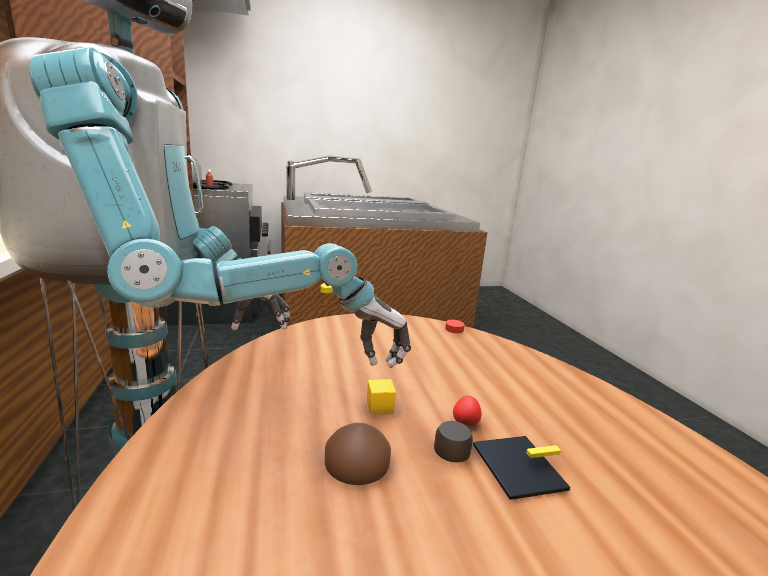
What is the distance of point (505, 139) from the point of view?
4040 millimetres

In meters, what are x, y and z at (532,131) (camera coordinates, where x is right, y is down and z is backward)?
(1.442, -1.519, -4.005)

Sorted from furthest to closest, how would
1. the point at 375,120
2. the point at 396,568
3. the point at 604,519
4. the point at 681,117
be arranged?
the point at 375,120, the point at 681,117, the point at 604,519, the point at 396,568

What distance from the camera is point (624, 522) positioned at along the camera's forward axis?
0.613 m

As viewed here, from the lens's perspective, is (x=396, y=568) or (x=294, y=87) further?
(x=294, y=87)

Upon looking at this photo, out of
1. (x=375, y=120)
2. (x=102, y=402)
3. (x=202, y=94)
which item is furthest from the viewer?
(x=375, y=120)

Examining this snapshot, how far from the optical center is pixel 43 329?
160.1 centimetres

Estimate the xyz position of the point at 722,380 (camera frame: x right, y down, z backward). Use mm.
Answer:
(1905, 520, -2321)

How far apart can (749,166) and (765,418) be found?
1.315 metres

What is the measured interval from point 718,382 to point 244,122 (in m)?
3.772

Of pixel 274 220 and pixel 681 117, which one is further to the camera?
pixel 274 220

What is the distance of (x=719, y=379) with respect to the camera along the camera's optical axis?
2337 millimetres

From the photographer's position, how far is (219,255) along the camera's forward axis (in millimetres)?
944

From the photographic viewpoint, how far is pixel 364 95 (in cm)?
359.8

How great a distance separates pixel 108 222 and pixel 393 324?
0.469 meters

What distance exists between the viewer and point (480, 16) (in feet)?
11.909

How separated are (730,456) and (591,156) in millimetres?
3000

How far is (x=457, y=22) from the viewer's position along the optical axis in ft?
11.808

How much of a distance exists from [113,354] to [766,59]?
122.53 inches

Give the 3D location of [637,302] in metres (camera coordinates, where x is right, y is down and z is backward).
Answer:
(1.758, 0.101, -2.861)

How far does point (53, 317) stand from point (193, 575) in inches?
64.59

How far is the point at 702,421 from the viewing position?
7.519 feet

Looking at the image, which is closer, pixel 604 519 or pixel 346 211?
pixel 604 519
